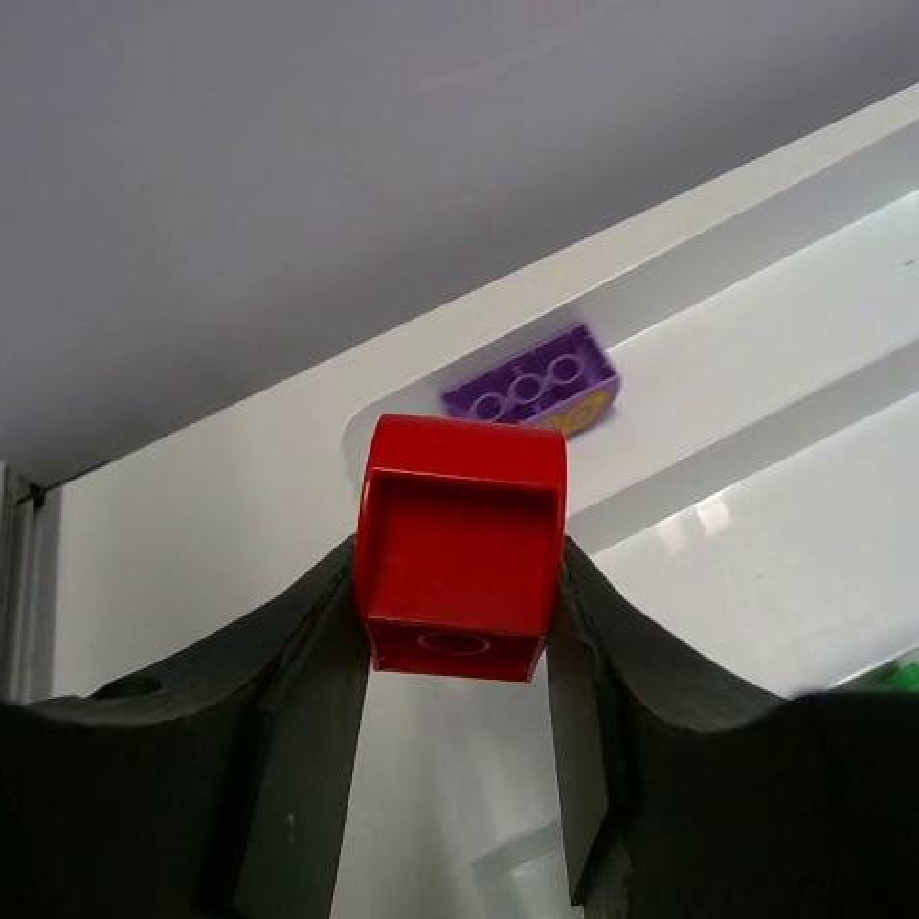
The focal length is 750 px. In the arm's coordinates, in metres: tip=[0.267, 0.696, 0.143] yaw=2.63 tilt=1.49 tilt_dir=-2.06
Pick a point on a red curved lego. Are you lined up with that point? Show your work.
Red curved lego: at (460, 535)
Spot straight below the gripper: (460, 554)
Offset right in the image ~ 0.008 m
Offset up in the image ~ -0.010 m (as if seen from straight overhead; perspective puts the point's pixel above the landing spot)
Image right, in the arm's axes = (cos(yaw), sin(yaw)) = (cos(2.63), sin(2.63)) = (-0.872, 0.490)
Image up, in the arm's axes = (-sin(yaw), cos(yaw)) = (-0.490, -0.872)
Move = offset right * image right + offset up * image up = 0.008 * (-0.872, 0.490) + (-0.010) * (-0.490, -0.872) = (-0.002, 0.013) m
Goal = tip + move = (0.267, 0.696) + (-0.002, 0.013) = (0.265, 0.709) m
Length of the move = sqrt((-0.002)**2 + 0.013**2) = 0.013 m
Lined up (within 0.02 m)? 0.013 < 0.02, so yes
